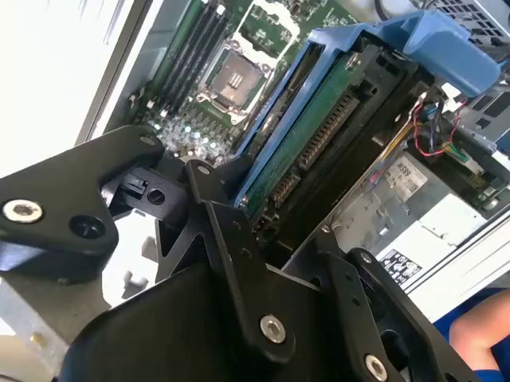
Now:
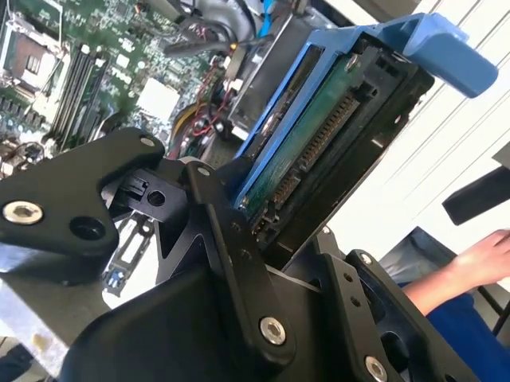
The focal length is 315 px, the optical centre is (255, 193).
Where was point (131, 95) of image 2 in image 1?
hidden
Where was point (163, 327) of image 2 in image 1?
on the gripper
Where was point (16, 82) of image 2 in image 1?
[213, 96]
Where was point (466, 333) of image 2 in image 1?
out of view
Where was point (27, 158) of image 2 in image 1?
hidden
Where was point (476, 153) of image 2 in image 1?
out of view
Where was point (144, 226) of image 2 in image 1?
hidden
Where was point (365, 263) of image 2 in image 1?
on the gripper
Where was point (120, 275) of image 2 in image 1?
hidden
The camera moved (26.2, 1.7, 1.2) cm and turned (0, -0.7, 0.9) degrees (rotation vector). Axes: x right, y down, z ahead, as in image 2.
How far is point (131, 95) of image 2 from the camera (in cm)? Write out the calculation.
In image 1: hidden, so can't triangulate
Depth ~ 41.5 cm
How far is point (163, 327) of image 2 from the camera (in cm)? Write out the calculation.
In image 1: it moves with the camera, so can't triangulate
Depth ~ 6.0 cm
